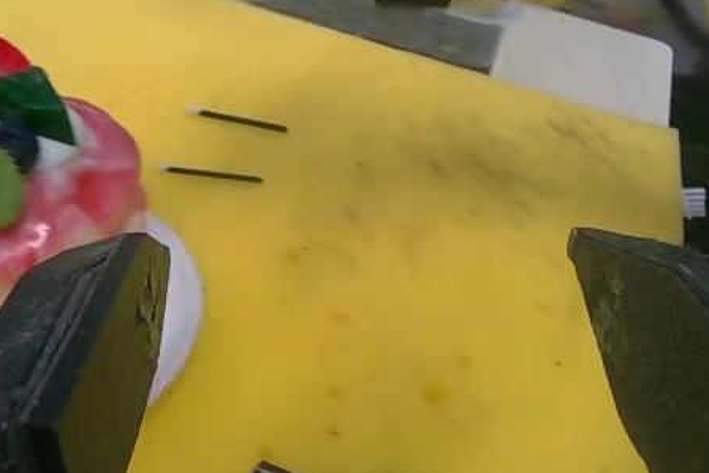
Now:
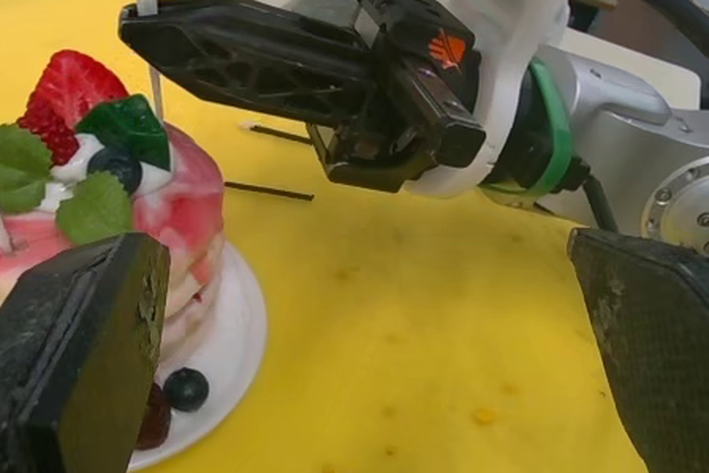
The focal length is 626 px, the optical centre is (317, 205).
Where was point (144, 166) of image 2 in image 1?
[42, 141]
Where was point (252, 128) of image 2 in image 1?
[200, 113]
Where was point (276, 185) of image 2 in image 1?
[223, 169]
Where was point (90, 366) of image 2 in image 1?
on the gripper
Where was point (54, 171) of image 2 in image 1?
out of view
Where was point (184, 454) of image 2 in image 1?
hidden
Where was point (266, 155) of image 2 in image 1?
[214, 139]
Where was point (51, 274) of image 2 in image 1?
on the gripper
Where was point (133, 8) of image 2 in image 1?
moved
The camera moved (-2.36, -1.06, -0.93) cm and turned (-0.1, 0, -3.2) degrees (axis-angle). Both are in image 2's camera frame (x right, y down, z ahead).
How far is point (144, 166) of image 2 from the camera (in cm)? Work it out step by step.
In image 1: (42, 141)
Lens distortion: small
Corrected for the turn = (42, 141) rotated by (0.1, 0, 3.2) degrees = (46, 125)
Parallax in x = 46 - 144 = -98 px
Pixels from centre = 46 - 317 = -271 px
Depth = (focal length × move right - pixels from centre × move ahead) / parallax = (626 × (-2.36) - (-271) × (-0.93)) / (-98) = (-1477.36 - 252.03) / (-98) = -1729.39 / (-98) = 17.6 cm
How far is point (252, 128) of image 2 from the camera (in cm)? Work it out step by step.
In image 1: (200, 113)
Lens distortion: small
Corrected for the turn = (200, 113) rotated by (0.1, 0, 3.2) degrees = (205, 105)
Parallax in x = 205 - 252 = -47 px
Pixels from centre = 205 - 317 = -112 px
Depth = (focal length × move right - pixels from centre × move ahead) / parallax = (626 × (-2.36) - (-112) × (-0.93)) / (-47) = (-1477.36 - 104.16) / (-47) = -1581.52 / (-47) = 33.6 cm
